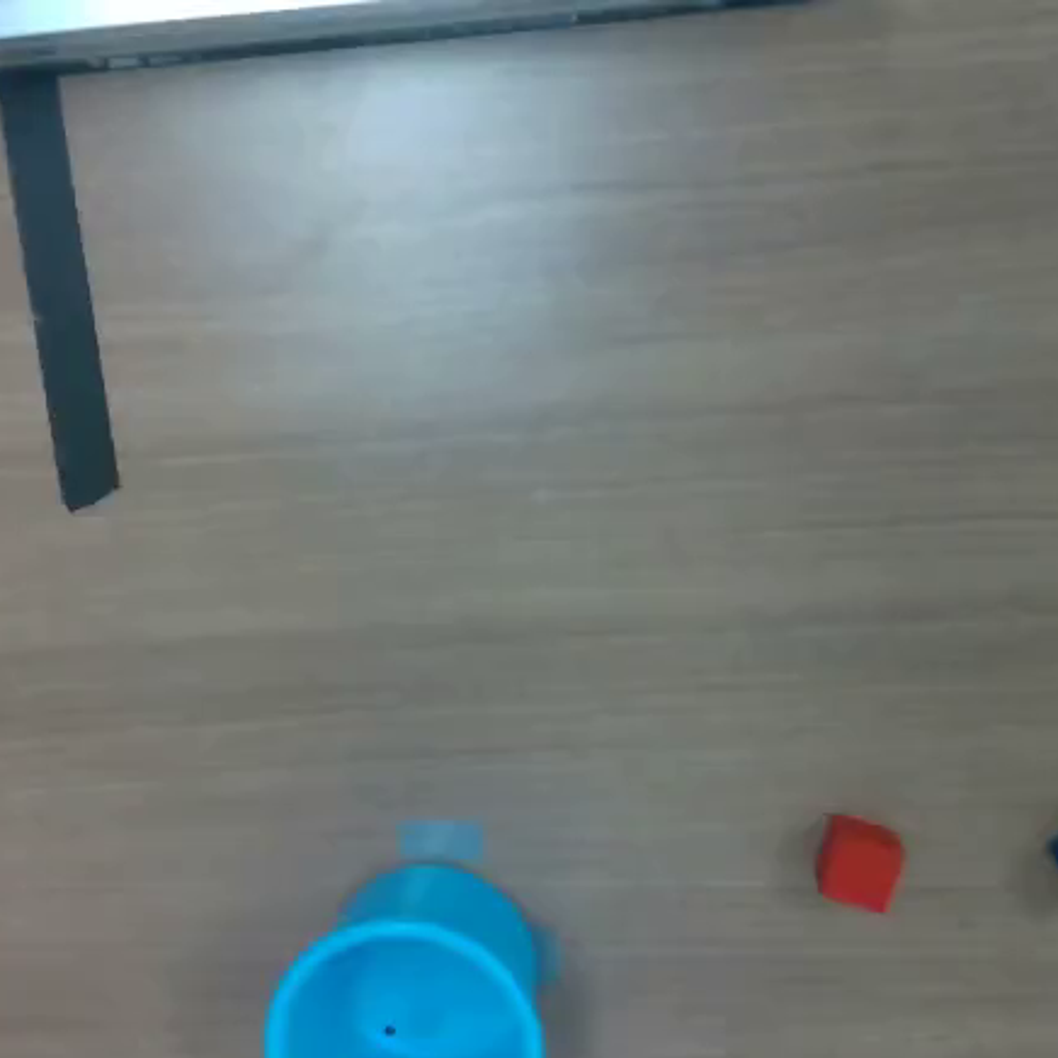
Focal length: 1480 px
If x-coordinates increased from the right edge toward the left edge, would the red cube located at (862,850) have a lower x-coordinate than the light blue cup located at (425,971)? Answer in JSON.

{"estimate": "yes"}

Suppose the red cube located at (862,850) is moved to where the light blue cup located at (425,971) now sits. Which way does it go in the image, right or left? Answer in JSON.

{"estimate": "left"}

Viewing this photo on a small screen that starts at the top and scrolls down, which of the dark strip located at (27,95) or the red cube located at (862,850) comes into view last? Answer in JSON.

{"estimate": "the red cube"}

